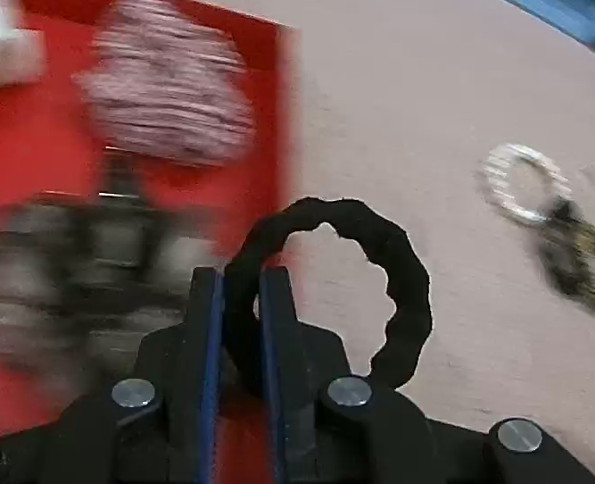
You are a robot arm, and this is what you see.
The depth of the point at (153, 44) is 231mm.
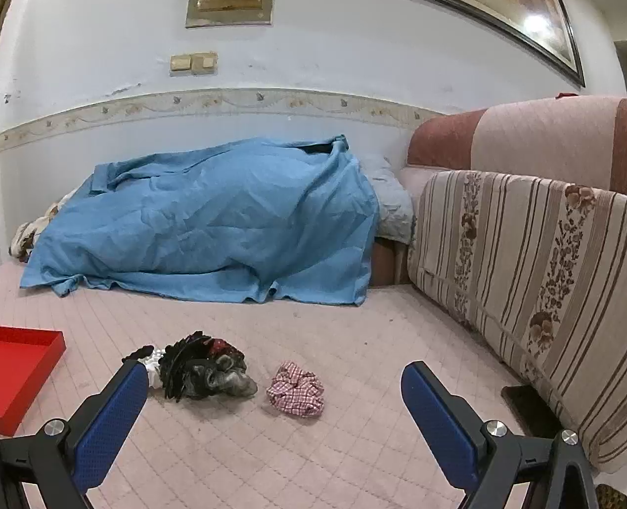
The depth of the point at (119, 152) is 906mm.
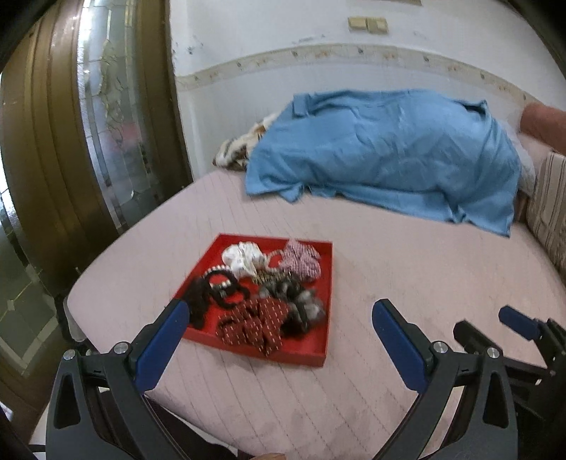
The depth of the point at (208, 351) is 261mm.
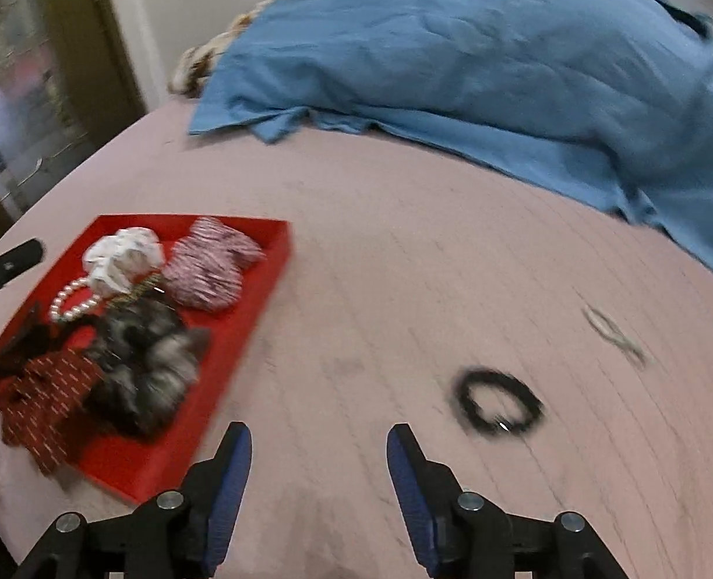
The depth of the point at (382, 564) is 144mm.
